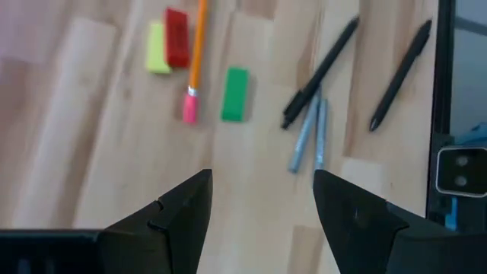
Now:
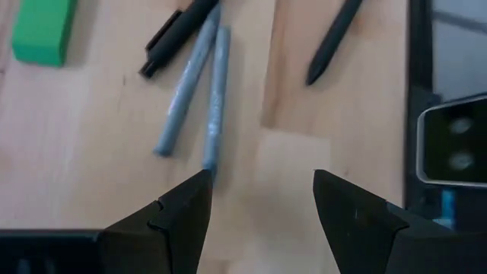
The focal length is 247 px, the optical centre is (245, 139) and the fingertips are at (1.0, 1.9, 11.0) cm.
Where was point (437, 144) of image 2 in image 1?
[448, 170]
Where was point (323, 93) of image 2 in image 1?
[379, 136]
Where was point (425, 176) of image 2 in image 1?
[440, 188]
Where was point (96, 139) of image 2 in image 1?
[257, 162]
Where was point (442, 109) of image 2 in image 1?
[451, 151]
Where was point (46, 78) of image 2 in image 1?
[232, 128]
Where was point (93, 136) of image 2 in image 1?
[256, 160]
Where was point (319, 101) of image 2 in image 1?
[377, 141]
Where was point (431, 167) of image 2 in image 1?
[444, 183]
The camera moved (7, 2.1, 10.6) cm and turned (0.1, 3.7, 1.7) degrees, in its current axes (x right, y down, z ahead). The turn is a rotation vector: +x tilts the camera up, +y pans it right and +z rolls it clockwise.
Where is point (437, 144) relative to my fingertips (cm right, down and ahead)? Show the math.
Same point in image 1: (448, 170)
Lens distortion: small
Corrected for the turn = (448, 170) rotated by (-0.1, -3.7, -1.7) degrees = (423, 163)
Disparity in y = 163 - 144 = 19 px
Pixels from centre = 163 - 139 = 24 px
Depth = (focal length * move down - pixels from centre * move ahead) / disparity = (247 * 2.1 - 24 * 10.6) / 19 = (518.7 - 254.4) / 19 = 264.3 / 19 = 13.9 cm
Right of the camera = (x - centre x) * depth / focal length = (437 - 245) * 13.9 / 247 = 10.8 cm
Down from the camera = (y - centre y) * depth / focal length = (144 - 139) * 13.9 / 247 = 0.3 cm
From the fingertips = (right, down, depth) - fingertips = (10.8, 0.3, 13.9) - (1.0, 1.9, 11.0) = (9.8, -1.6, 2.9) cm
Between the fingers? no
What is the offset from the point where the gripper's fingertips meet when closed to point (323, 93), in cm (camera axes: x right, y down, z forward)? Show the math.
Same point in image 1: (379, 136)
Lens distortion: small
Corrected for the turn = (379, 136) rotated by (-0.1, -3.7, -1.7) degrees = (359, 133)
Disparity in y = 133 - 93 = 40 px
Pixels from centre = 133 - 139 = -6 px
Depth = (focal length * move down - pixels from centre * move ahead) / disparity = (247 * 2.1 - (-6) * 10.6) / 40 = (518.7 - (-63.6)) / 40 = 582.3 / 40 = 14.6 cm
Right of the camera = (x - centre x) * depth / focal length = (323 - 245) * 14.6 / 247 = 4.6 cm
Down from the camera = (y - centre y) * depth / focal length = (93 - 139) * 14.6 / 247 = -2.7 cm
From the fingertips = (right, down, depth) - fingertips = (4.6, -2.7, 14.6) - (1.0, 1.9, 11.0) = (3.6, -4.6, 3.6) cm
Between the fingers? no
